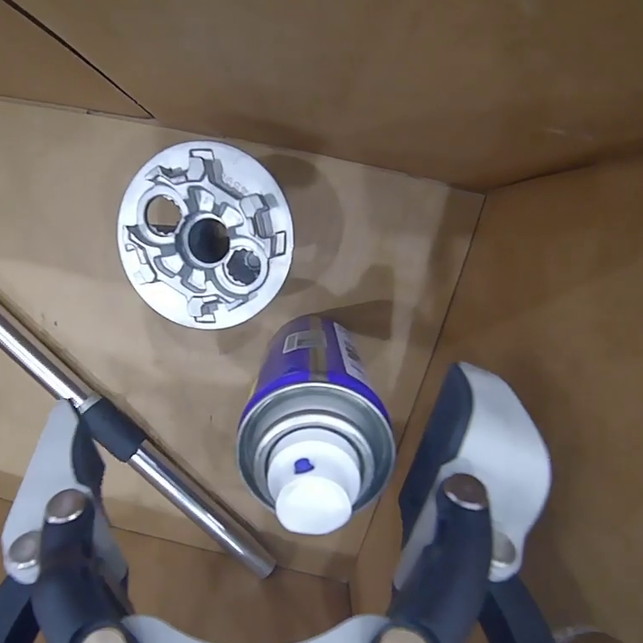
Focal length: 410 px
What would you say the width of the silver slotted metal disc is, in millimetres? Just the number.
60
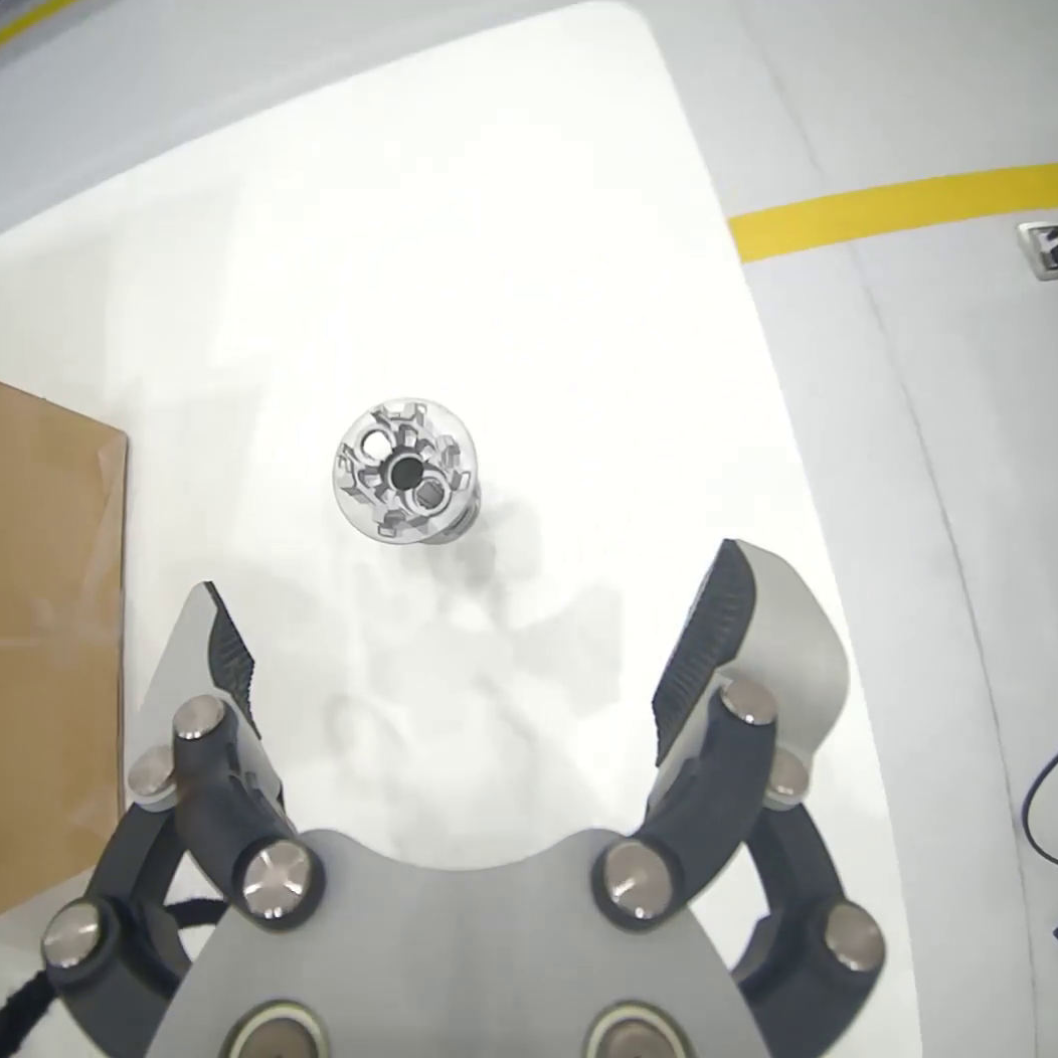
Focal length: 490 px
What would you say the width of the toothed metal spool is, in millimetres? Just the number.
58
